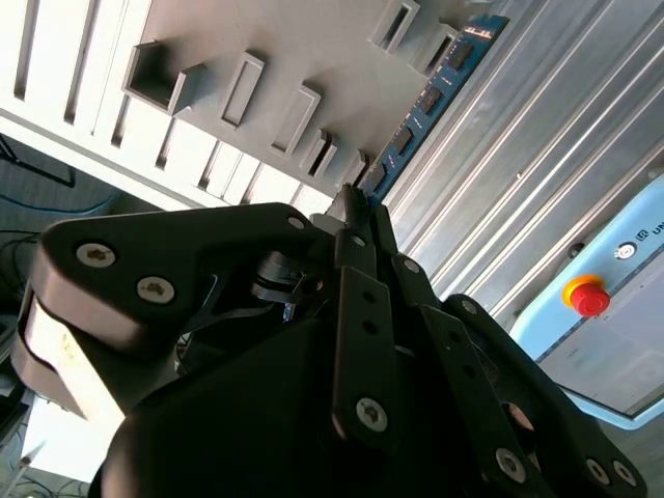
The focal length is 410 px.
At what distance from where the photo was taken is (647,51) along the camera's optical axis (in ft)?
0.993

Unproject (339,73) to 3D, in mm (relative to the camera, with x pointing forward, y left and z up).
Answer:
(308, -7, 130)

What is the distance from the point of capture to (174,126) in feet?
1.114

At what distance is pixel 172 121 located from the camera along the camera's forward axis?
338 mm

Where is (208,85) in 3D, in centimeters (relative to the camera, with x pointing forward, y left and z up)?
(31.6, 9.5, 12.4)

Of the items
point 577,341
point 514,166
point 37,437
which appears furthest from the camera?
point 37,437

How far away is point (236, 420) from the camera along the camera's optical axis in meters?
0.063

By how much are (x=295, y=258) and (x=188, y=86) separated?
23.4 cm

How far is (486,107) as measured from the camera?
0.325 m

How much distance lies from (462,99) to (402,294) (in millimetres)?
257

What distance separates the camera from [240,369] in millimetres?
71

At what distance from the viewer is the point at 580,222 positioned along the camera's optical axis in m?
0.374

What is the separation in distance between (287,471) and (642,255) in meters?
0.399

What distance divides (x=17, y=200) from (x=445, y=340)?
1.535 meters

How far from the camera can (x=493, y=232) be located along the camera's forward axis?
0.382 metres

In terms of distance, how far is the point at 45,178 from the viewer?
1.206 metres

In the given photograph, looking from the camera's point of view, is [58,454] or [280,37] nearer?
[280,37]

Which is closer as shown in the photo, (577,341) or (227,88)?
(227,88)

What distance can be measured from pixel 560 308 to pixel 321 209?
0.786ft

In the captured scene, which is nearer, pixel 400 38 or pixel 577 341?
pixel 400 38

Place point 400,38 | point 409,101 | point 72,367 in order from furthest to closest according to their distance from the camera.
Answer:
point 409,101 → point 400,38 → point 72,367

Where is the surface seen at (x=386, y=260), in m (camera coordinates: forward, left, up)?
(0.132, -0.018, -0.005)

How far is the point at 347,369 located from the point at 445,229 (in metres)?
0.328
